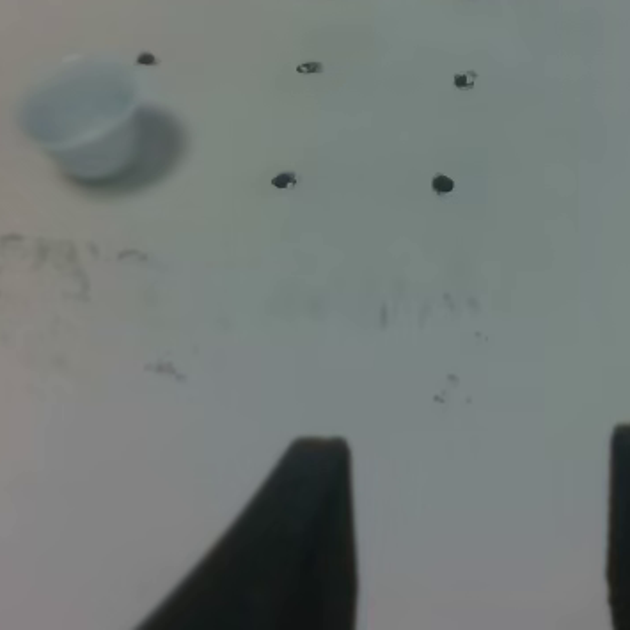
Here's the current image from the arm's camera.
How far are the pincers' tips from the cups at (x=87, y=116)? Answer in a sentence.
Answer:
The separation between the fingertips and the cups at (x=87, y=116) measures 404mm.
